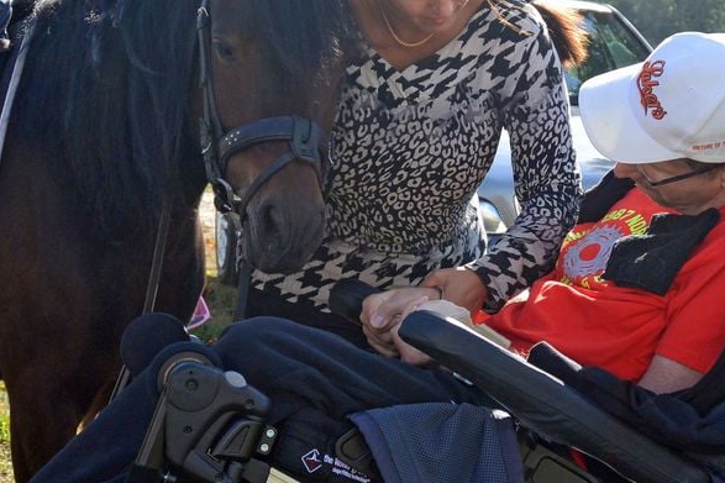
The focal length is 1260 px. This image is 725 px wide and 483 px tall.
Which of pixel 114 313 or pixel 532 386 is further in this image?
pixel 114 313

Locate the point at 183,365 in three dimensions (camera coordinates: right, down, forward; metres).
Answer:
(-0.31, 0.21, 2.20)

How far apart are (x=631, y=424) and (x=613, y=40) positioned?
21.9 feet

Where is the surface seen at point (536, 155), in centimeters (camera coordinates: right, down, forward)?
(41, -20, 296)

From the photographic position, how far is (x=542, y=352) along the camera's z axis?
2.34m

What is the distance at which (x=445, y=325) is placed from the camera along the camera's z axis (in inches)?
85.9

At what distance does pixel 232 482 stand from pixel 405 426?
1.04 feet

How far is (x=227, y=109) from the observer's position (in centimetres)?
285

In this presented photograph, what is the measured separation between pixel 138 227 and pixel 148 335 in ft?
2.33

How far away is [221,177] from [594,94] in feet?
2.83

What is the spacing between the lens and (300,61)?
278 centimetres

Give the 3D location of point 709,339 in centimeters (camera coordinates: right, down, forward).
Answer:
(65, 18, 231)

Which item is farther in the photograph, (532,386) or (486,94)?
(486,94)

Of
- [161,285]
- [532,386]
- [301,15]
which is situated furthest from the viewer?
[161,285]

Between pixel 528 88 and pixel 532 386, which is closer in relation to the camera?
pixel 532 386

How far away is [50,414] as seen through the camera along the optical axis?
315cm

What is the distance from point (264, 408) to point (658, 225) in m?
0.91

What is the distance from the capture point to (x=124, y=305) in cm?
320

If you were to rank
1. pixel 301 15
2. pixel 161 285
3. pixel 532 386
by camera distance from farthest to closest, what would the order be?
1. pixel 161 285
2. pixel 301 15
3. pixel 532 386

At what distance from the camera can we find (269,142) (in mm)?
2736

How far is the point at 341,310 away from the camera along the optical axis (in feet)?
8.99

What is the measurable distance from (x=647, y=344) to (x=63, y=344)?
4.82 ft

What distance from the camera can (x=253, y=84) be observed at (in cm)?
282
